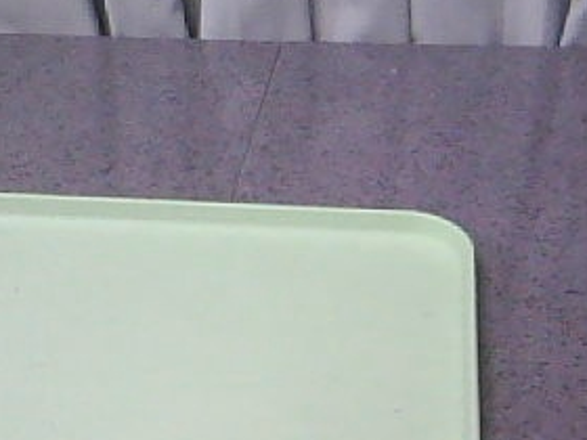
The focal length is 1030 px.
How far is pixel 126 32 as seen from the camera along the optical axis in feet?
2.452

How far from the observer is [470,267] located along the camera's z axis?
0.479m

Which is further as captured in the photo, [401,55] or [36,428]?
[401,55]

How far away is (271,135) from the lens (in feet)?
2.010

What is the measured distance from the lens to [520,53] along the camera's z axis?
701mm

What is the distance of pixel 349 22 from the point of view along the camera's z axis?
724 mm

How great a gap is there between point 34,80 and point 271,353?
1.051ft

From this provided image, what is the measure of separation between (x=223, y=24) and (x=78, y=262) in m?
0.296

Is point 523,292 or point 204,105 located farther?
point 204,105

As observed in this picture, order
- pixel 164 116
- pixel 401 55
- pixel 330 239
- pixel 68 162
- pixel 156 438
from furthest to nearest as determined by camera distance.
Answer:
pixel 401 55 > pixel 164 116 > pixel 68 162 > pixel 330 239 > pixel 156 438

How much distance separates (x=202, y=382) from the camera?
1.397ft

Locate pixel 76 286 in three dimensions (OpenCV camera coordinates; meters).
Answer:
(-0.100, 0.031, 0.478)

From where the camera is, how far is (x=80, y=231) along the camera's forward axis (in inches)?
20.44

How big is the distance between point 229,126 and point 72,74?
0.131 metres

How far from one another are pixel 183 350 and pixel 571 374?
0.542 feet

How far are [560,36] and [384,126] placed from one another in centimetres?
17.8

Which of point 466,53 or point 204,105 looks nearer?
point 204,105

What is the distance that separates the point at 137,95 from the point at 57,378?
0.272m

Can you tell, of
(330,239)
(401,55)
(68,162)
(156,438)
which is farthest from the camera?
(401,55)

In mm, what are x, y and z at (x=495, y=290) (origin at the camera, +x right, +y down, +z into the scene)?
(95, 33, 480)

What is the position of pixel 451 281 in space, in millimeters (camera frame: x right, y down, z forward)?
(74, 29, 482)

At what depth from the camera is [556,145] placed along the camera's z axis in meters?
0.594

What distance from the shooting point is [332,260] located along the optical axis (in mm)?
496
